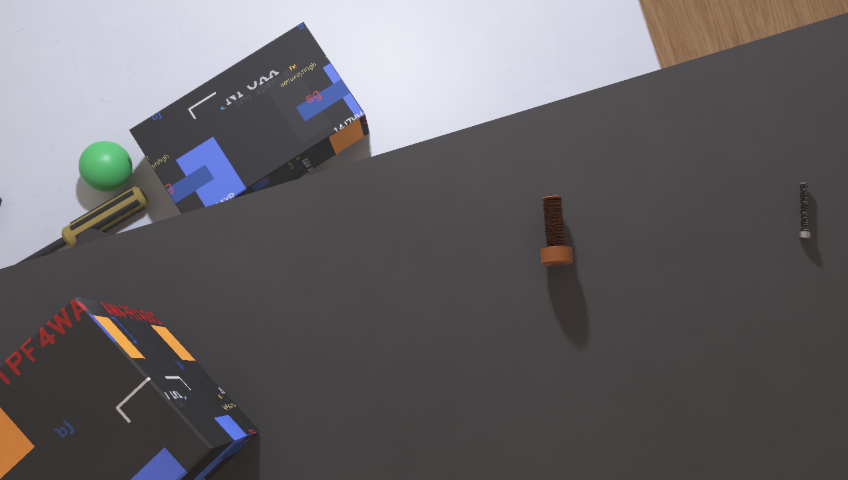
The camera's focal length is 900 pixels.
What depth would a depth sensor at the camera report for the screwdriver at (98, 219)?
A: 35 cm
B: 75 cm
Answer: B: 75 cm
What depth would a depth sensor at the camera report for the bolt at (554, 234)?
A: 11 cm
B: 64 cm
C: 35 cm
D: 19 cm
Answer: C: 35 cm
What depth would a depth sensor at the camera report for the box at (253, 124)?
A: 27 cm
B: 44 cm
C: 72 cm
Answer: C: 72 cm
